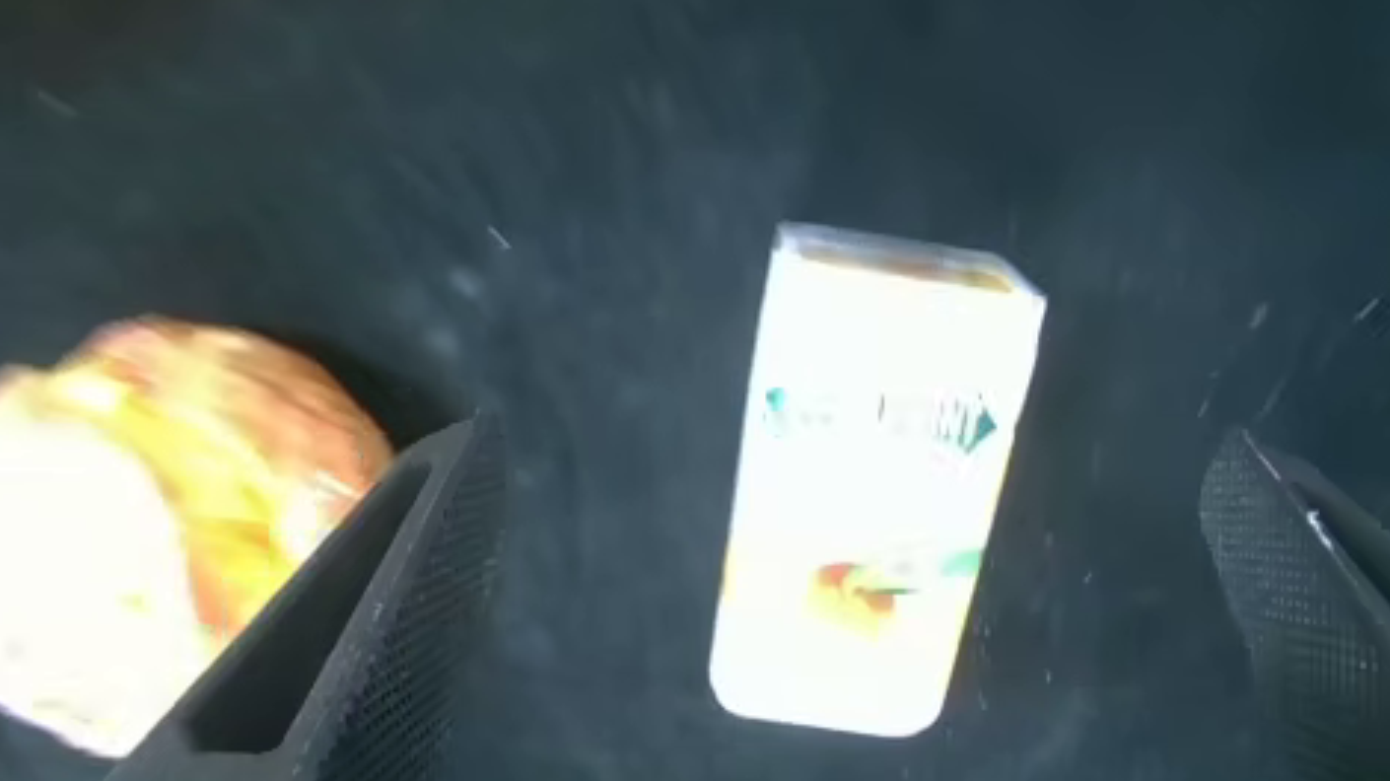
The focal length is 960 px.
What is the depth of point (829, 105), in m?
0.161
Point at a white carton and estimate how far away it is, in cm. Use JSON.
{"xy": [873, 480], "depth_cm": 14.4}
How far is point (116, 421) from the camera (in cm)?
15.1
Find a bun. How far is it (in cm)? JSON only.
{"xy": [125, 539], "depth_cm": 14.7}
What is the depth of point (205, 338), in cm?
16.9
